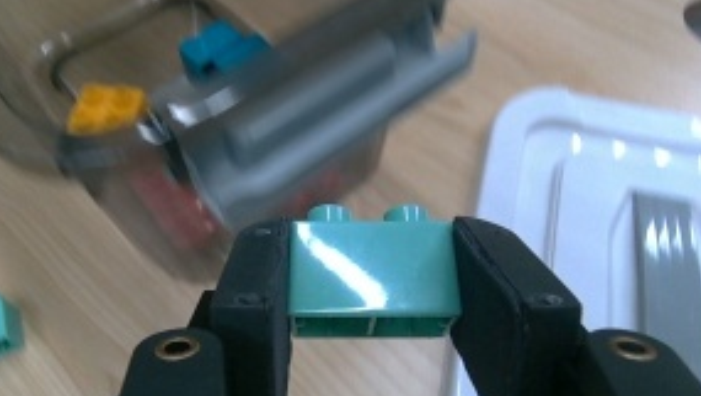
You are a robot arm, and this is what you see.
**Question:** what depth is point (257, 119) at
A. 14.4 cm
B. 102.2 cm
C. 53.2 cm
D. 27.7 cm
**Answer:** A. 14.4 cm

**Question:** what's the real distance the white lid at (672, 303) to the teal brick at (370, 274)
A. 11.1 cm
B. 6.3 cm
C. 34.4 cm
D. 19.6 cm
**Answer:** D. 19.6 cm

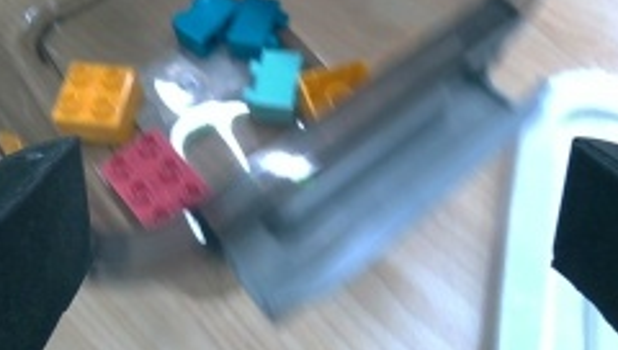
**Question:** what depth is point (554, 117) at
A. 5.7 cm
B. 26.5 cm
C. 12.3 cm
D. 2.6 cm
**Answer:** B. 26.5 cm

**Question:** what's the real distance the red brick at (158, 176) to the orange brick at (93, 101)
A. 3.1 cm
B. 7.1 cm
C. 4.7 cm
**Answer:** C. 4.7 cm

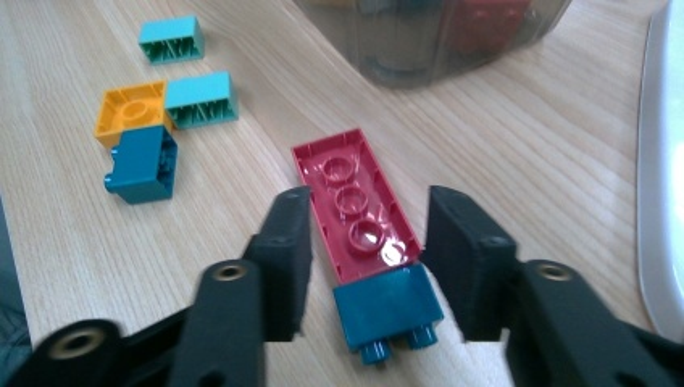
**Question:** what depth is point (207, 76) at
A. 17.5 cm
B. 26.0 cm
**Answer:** A. 17.5 cm

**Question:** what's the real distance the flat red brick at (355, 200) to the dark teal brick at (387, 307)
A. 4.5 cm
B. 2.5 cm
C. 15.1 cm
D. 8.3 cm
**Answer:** A. 4.5 cm

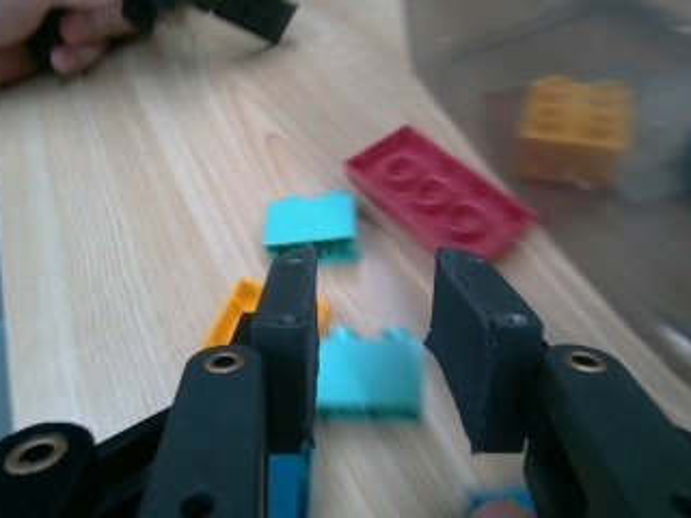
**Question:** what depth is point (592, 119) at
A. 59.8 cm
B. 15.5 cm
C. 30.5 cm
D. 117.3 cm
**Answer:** B. 15.5 cm

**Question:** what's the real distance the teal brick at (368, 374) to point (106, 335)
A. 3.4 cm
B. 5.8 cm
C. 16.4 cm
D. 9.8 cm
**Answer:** D. 9.8 cm

